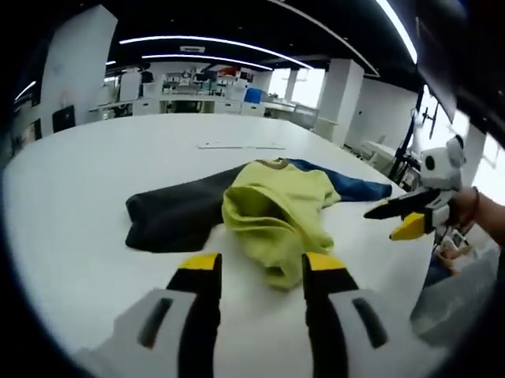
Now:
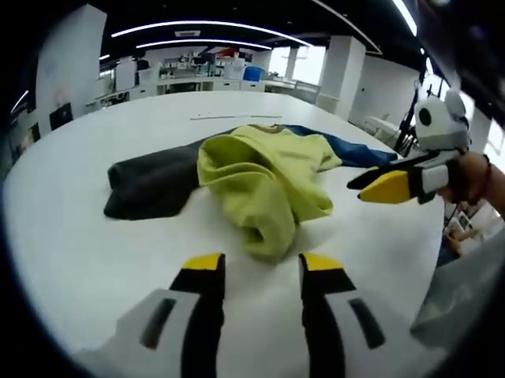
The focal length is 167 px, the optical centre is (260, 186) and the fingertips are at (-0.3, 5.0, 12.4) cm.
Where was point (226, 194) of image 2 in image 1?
[250, 238]
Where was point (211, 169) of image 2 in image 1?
[237, 217]
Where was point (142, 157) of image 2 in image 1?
[162, 191]
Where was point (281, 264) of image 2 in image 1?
[293, 291]
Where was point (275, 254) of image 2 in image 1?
[289, 284]
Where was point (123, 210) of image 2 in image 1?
[145, 243]
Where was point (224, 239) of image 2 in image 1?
[246, 272]
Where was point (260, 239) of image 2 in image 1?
[280, 275]
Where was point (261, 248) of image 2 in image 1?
[280, 282]
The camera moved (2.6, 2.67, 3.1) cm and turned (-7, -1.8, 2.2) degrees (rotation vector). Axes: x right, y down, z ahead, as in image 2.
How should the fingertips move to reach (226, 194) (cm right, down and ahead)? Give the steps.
In image 1: (250, 238)
Lens distortion: small
With the camera's turn undone = (250, 238) rotated by (7, 1.8, -2.2) degrees = (257, 217)
Parallax in x = 257 - 226 = 31 px
Pixels from centre = 257 - 260 = -3 px
Depth = (focal length * move right - pixels from centre * move ahead) / parallax = (167 * 2.6 - (-3) * 3.1) / 31 = (434.2 - (-9.3)) / 31 = 443.5 / 31 = 14.3 cm
Right of the camera = (x - centre x) * depth / focal length = (226 - 260) * 14.3 / 167 = -2.9 cm
Down from the camera = (y - centre y) * depth / focal length = (194 - 186) * 14.3 / 167 = 0.7 cm
From the fingertips = (right, down, depth) - fingertips = (-2.9, 0.7, 14.3) - (-0.3, 5.0, 12.4) = (-2.6, -4.3, 1.9) cm
Between the fingers? no
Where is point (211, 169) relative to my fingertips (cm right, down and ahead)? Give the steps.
In image 1: (237, 217)
Lens distortion: small
With the camera's turn undone = (237, 217) rotated by (7, 1.8, -2.2) degrees = (243, 197)
Parallax in x = 243 - 211 = 32 px
Pixels from centre = 243 - 260 = -17 px
Depth = (focal length * move right - pixels from centre * move ahead) / parallax = (167 * 2.6 - (-17) * 3.1) / 32 = (434.2 - (-52.7)) / 32 = 486.9 / 32 = 15.2 cm
Right of the camera = (x - centre x) * depth / focal length = (211 - 260) * 15.2 / 167 = -4.5 cm
Down from the camera = (y - centre y) * depth / focal length = (169 - 186) * 15.2 / 167 = -1.5 cm
From the fingertips = (right, down, depth) - fingertips = (-4.5, -1.5, 15.2) - (-0.3, 5.0, 12.4) = (-4.2, -6.5, 2.8) cm
Between the fingers? no
